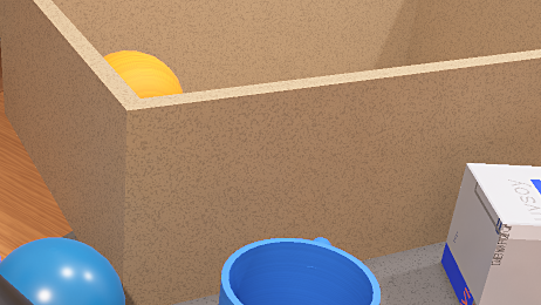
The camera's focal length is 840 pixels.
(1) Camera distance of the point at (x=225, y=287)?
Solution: roughly 337mm
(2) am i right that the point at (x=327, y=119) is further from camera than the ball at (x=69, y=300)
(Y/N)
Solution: Y
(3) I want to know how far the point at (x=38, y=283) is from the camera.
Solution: roughly 359mm
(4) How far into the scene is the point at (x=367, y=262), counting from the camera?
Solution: roughly 512mm
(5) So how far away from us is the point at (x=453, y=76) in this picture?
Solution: roughly 478mm
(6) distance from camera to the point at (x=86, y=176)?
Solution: roughly 462mm
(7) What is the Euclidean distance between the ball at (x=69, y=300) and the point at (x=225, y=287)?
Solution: roughly 73mm
